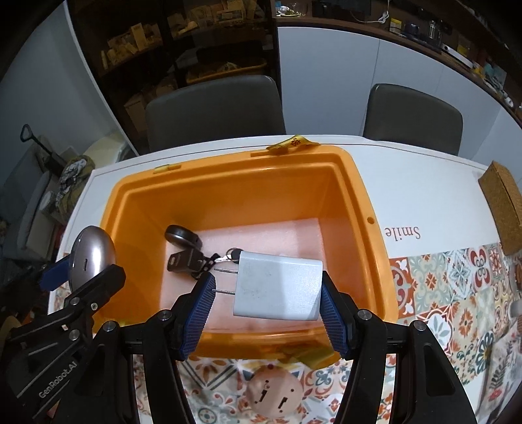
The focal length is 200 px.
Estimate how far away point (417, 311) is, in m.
0.23
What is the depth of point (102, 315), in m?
0.15
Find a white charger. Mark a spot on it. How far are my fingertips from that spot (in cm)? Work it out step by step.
Where the fingertips would meet: at (265, 280), depth ≈ 12.9 cm
White charger: at (274, 287), depth ≈ 10.1 cm
Forward = object depth - fingertip depth = 10.1 - 12.9 = -2.8 cm
Right of the fingertips ≈ 0.4 cm
Down from the fingertips ≈ -0.4 cm
Total distance = √(forward² + right² + down²) = √((-2.8)² + 0.4² + (-0.4)²) = 2.9 cm
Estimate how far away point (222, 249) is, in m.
0.30
